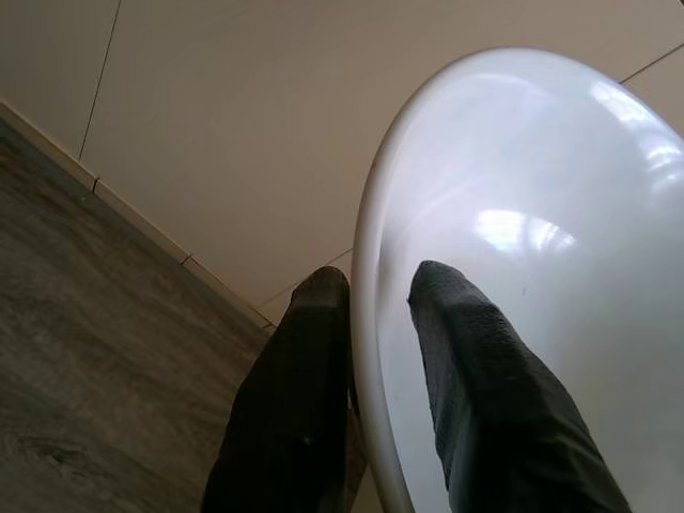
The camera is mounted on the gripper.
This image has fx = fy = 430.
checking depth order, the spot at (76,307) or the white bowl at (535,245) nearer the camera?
white bowl at (535,245)
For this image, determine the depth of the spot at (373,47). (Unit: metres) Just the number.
0.388
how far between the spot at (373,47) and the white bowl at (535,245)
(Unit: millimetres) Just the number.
301
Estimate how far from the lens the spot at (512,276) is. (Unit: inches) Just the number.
5.8
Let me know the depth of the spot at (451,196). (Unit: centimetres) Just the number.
12.9
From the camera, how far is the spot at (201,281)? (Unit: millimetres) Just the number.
835
